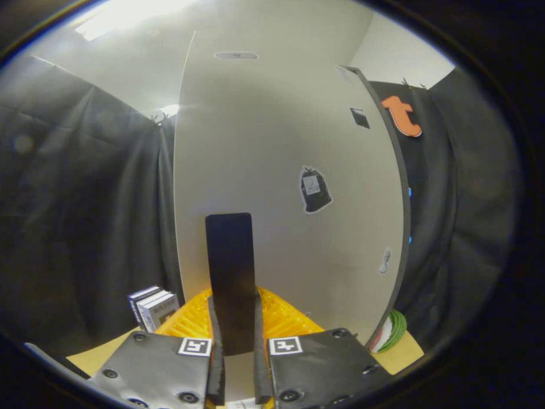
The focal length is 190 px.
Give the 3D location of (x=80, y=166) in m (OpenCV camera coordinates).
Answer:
(-0.659, -0.167, 0.401)

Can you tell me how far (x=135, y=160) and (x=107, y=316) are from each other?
838 mm

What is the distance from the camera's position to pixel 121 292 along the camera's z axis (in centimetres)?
53.7

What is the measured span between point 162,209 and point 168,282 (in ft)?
1.405

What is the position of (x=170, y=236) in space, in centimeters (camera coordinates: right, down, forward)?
(-47.8, 17.5, 80.4)

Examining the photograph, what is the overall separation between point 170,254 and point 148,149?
626 millimetres

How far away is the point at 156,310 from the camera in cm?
43.6

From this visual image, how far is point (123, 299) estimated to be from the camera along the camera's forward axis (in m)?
0.534

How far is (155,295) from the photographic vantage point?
484 millimetres

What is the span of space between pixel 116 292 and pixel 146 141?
85.3cm

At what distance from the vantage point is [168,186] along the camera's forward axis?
842mm

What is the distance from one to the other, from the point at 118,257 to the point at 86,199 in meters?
0.317

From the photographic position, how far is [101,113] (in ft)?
1.462

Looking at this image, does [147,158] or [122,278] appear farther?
[147,158]

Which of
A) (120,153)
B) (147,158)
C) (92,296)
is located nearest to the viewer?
(92,296)

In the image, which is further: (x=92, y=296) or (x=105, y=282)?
(x=105, y=282)

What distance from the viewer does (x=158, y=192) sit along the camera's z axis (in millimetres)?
834

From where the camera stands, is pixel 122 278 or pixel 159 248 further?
pixel 159 248

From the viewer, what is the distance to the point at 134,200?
27.44 inches

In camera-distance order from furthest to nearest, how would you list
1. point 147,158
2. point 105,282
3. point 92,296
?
1. point 147,158
2. point 105,282
3. point 92,296

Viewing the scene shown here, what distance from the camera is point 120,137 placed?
59.9 centimetres

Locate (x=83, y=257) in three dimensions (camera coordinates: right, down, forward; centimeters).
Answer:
(-66.3, 21.7, 40.6)

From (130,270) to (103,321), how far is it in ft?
1.064
